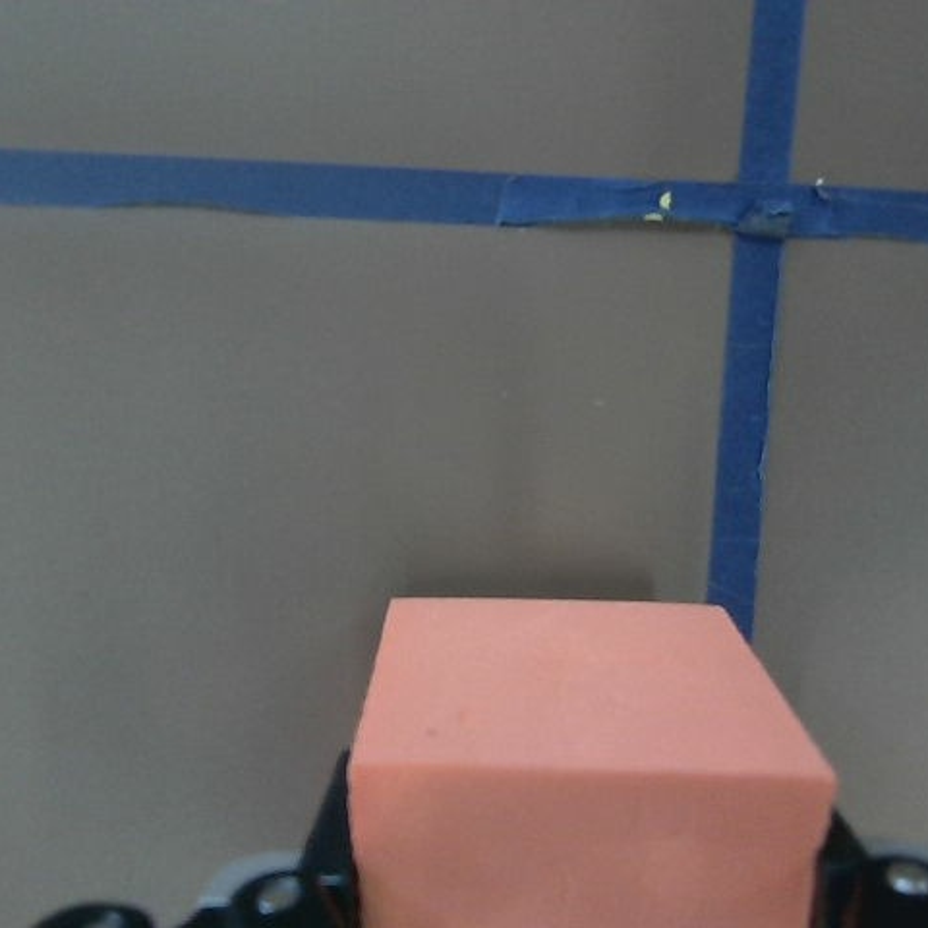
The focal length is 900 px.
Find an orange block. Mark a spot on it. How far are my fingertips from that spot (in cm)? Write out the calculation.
Where the fingertips would meet: pixel (562, 790), depth ≈ 16.0 cm
Orange block: pixel (571, 764), depth ≈ 11.9 cm
Forward = object depth − fingertip depth = 11.9 − 16.0 = -4.1 cm
Right of the fingertips ≈ -0.2 cm
Down from the fingertips ≈ -1.8 cm
Distance = √(forward² + right² + down²) = √((-4.1)² + (-0.2)² + (-1.8)²) = 4.5 cm
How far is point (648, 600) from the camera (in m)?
0.178
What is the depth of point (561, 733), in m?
0.126
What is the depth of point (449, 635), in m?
0.154
